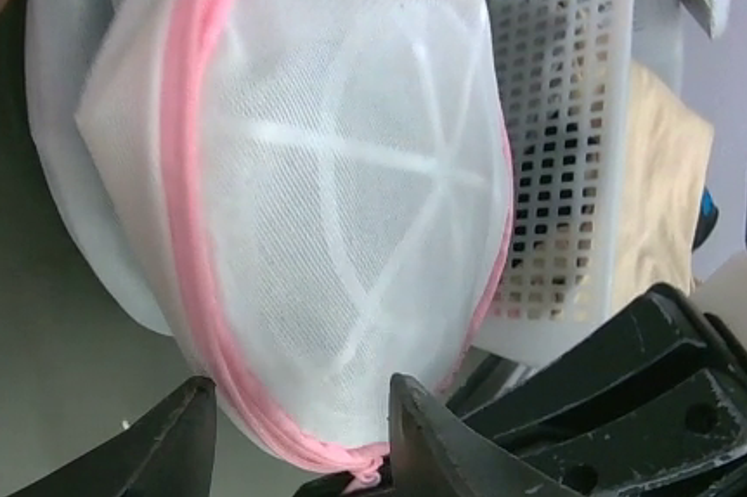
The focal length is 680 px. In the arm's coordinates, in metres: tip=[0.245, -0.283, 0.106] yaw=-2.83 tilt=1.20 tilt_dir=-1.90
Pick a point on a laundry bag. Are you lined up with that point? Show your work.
Laundry bag: pixel (292, 129)
Where the gripper would land, going straight down: (264, 387)
Offset right in the image: about 0.004 m
Offset up in the image: about 0.059 m
Image right, in the arm's axes = (cos(yaw), sin(yaw)) = (cos(-2.83), sin(-2.83)) = (-0.952, -0.307)
Image up, in the arm's axes = (-sin(yaw), cos(yaw)) = (0.307, -0.952)
Move = offset right * image right + offset up * image up = 0.004 * (-0.952, -0.307) + 0.059 * (0.307, -0.952) = (0.014, -0.057) m
Goal = tip + move = (0.245, -0.283) + (0.014, -0.057) = (0.259, -0.340) m
Length of the move = sqrt(0.014^2 + (-0.057)^2) = 0.059 m
Lined up (within 0.02 m)? 0.059 >= 0.02, so no
